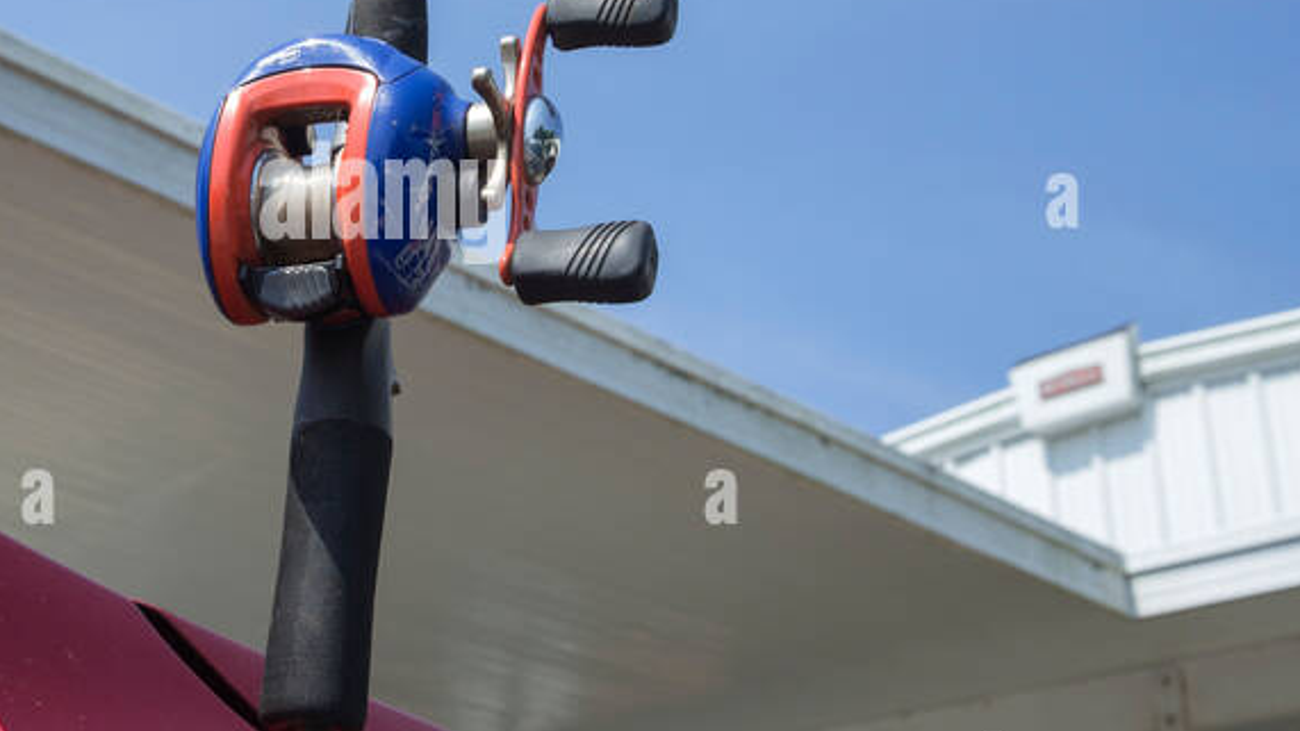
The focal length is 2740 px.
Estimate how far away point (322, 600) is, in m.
0.68
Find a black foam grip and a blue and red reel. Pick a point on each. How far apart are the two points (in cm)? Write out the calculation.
Black foam grip: pixel (331, 536), depth ≈ 68.7 cm
Blue and red reel: pixel (331, 185), depth ≈ 69.6 cm
Offset across the image ≈ 8.8 cm
Depth offset = 69.6 − 68.7 = 0.9 cm
Straight-line distance = √(offset across the image² + depth offset²) = √(8.8² + 0.9²) = 8.8 cm
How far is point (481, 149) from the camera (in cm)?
72.6
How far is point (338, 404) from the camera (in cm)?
70.9
